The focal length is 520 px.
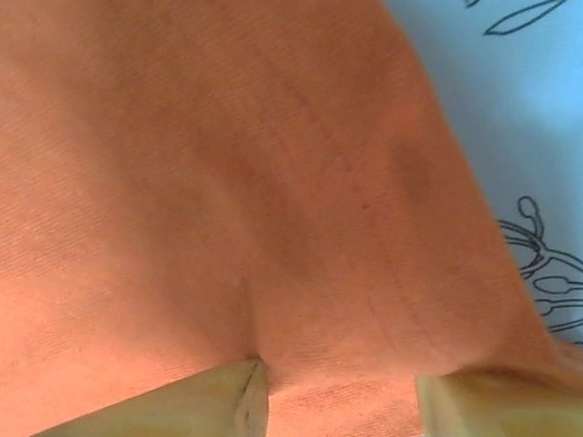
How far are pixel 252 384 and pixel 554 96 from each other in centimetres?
6.0

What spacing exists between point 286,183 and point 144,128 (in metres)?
0.021

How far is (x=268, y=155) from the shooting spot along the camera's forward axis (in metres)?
0.071

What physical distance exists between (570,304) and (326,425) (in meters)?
0.052

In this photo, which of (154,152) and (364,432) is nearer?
(154,152)

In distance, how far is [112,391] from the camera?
10.7cm

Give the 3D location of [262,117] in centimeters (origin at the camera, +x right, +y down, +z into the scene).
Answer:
(-0.4, -1.3, 6.8)

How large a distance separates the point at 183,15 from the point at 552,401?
71mm

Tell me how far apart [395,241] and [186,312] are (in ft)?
0.126

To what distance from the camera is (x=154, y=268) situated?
87 millimetres

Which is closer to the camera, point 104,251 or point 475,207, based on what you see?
point 475,207

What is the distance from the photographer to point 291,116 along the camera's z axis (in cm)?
6.7

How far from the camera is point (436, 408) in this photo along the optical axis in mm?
84

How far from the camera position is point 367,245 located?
0.242 feet

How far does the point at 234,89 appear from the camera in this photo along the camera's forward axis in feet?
0.221

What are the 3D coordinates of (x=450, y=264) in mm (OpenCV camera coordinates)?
(22, 6, 71)

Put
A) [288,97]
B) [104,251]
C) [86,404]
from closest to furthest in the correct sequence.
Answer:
[288,97] → [104,251] → [86,404]

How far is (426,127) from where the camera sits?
0.206 ft

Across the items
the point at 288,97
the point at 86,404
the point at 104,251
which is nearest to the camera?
the point at 288,97

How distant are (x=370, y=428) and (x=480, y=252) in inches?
1.98

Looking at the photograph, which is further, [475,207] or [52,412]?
[52,412]

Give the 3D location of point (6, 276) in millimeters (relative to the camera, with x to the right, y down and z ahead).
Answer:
(-50, 10, 97)

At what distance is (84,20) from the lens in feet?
0.221
